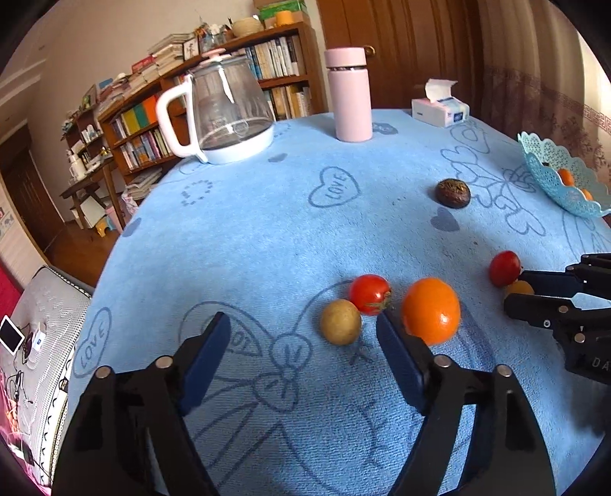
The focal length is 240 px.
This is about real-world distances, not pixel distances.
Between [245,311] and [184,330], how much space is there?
5.1 cm

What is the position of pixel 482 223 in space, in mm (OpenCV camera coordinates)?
(179, -28, 184)

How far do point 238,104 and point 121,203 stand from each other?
2098mm

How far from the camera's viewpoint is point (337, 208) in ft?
0.75

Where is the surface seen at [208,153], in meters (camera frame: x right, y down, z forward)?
(-0.166, -0.170, 0.362)

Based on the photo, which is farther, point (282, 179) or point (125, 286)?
point (282, 179)

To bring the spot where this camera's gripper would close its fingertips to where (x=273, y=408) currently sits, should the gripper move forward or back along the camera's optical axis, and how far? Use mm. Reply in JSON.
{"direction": "back", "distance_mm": 21}

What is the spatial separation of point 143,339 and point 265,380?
108 mm

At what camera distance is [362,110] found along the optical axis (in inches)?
12.35

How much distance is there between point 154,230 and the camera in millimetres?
247

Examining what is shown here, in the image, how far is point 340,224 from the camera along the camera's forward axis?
21.2cm

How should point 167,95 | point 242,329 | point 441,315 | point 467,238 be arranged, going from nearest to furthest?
point 441,315 < point 242,329 < point 467,238 < point 167,95

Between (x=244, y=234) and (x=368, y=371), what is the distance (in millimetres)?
163

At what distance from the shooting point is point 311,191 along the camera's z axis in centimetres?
25.6

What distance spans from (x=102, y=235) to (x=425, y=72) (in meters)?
3.22

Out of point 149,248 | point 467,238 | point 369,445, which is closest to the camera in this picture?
point 369,445

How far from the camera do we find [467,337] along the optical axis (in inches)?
4.58

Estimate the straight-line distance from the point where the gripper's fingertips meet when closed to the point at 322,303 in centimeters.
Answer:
3.1

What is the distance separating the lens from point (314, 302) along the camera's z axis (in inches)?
6.28

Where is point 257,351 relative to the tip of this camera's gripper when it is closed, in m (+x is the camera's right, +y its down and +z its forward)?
(-0.029, 0.029, 0.007)

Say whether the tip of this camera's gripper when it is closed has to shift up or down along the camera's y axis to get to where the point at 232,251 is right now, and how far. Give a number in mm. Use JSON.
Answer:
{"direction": "up", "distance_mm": 35}

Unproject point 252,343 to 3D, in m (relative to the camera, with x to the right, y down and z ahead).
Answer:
(-0.033, 0.060, 0.142)

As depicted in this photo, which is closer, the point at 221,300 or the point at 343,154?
the point at 221,300

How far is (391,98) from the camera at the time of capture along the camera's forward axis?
0.95 m

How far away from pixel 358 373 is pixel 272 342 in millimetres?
58

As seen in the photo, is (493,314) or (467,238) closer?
(493,314)

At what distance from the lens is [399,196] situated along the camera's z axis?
0.753 ft
